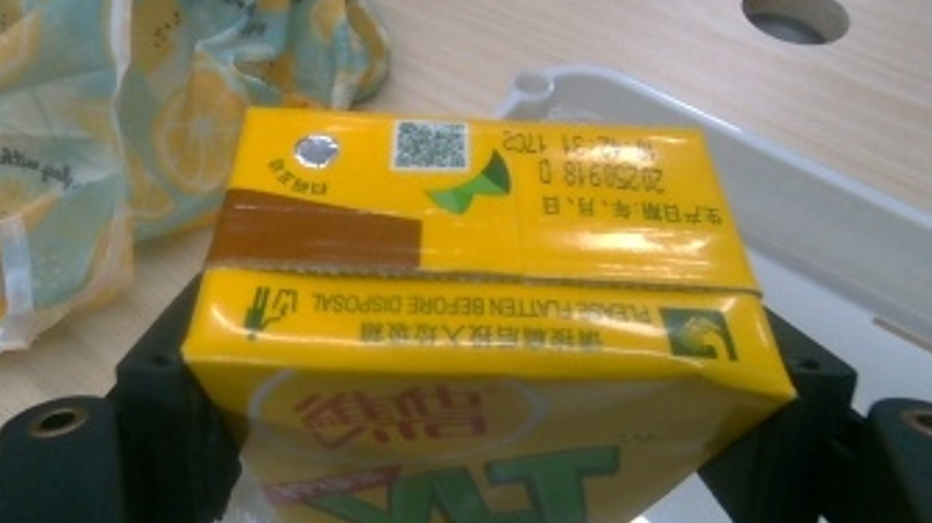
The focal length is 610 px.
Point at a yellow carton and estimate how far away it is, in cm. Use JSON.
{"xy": [482, 357], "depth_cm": 6.5}
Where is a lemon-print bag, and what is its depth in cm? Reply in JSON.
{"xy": [45, 54], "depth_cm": 18.9}
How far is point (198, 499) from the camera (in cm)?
7.2
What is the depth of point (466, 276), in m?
0.07
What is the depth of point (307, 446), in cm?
8.1
